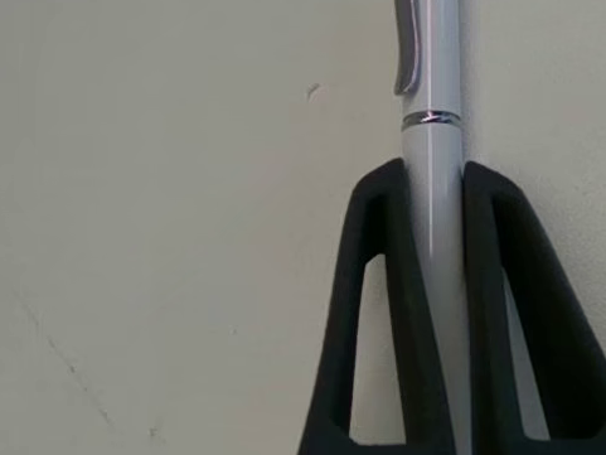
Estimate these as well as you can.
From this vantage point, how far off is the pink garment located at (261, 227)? The camera can't see the pink garment from here.
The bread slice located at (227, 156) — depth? I don't see any bread slice in this image.
Judging from the image, how far is the pen located at (432, 14) from the spot at (286, 454)? ~7.7 centimeters
